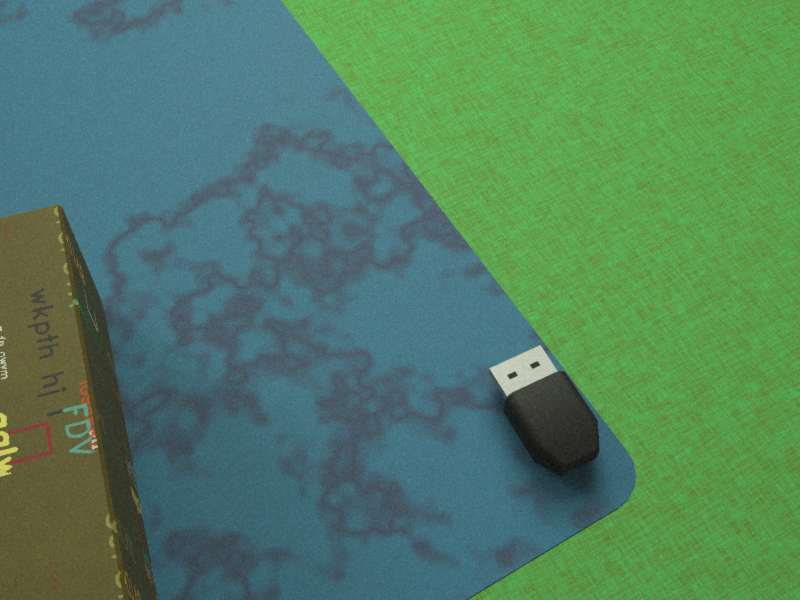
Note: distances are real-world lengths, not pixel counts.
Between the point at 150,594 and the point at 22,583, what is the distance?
0.119 feet

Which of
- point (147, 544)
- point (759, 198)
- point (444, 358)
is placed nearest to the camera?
point (147, 544)

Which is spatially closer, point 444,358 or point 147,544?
point 147,544

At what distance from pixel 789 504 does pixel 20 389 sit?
956mm

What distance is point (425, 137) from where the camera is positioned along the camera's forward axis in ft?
4.213

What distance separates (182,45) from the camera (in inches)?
12.90

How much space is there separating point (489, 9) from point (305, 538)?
1228 millimetres

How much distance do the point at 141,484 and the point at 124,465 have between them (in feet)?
0.053

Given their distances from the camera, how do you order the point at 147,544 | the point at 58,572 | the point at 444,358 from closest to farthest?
the point at 58,572, the point at 147,544, the point at 444,358

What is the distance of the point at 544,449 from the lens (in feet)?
0.820

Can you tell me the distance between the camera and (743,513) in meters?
1.043

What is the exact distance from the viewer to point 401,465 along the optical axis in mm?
257

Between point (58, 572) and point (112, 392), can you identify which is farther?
point (112, 392)

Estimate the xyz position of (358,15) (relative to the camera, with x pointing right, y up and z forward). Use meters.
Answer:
(-0.052, 0.355, 1.388)

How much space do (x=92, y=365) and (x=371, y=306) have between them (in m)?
0.077

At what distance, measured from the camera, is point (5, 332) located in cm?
22.5

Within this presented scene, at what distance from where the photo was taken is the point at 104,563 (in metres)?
0.200

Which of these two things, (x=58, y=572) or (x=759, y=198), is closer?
(x=58, y=572)

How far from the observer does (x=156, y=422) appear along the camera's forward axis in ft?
0.862

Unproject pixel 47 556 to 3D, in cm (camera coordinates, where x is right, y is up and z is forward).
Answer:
(-6.4, -4.6, 20.1)

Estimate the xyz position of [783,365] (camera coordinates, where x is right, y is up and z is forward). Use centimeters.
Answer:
(38.9, -6.6, 112.8)

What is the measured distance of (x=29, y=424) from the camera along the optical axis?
21.4 cm
